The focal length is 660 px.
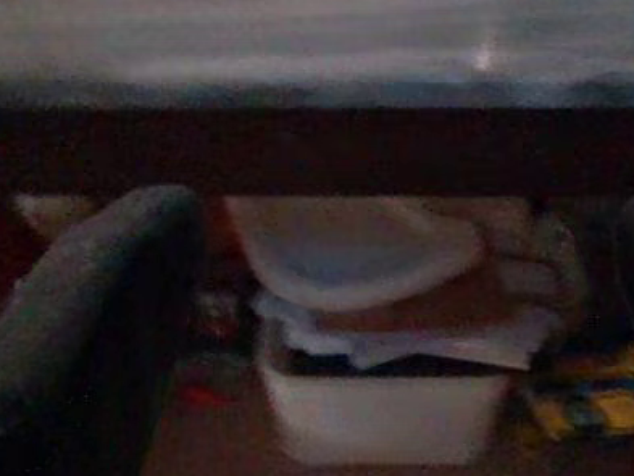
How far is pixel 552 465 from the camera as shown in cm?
90.9

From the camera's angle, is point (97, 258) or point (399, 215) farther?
point (399, 215)

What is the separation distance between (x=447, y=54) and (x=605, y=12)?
4.96 inches

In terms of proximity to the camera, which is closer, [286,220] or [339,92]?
[339,92]

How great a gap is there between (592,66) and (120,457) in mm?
310

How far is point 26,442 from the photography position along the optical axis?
61 mm

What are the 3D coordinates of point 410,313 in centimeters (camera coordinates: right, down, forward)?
(11.2, 8.9, 78.8)

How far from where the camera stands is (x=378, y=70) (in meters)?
0.317

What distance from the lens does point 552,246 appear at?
2.878 feet

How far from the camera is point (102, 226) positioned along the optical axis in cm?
8.2

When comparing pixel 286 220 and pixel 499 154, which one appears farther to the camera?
pixel 286 220

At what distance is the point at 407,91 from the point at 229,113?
0.088 m

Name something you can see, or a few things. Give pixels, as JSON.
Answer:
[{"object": "white tub", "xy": [394, 402]}]

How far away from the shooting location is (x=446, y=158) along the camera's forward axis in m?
0.355

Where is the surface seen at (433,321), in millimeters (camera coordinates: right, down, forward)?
(138, 98, 781)

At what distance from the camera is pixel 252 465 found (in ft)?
3.050

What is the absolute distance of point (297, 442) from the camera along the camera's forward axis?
0.887 metres

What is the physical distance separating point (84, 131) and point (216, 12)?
0.105 metres
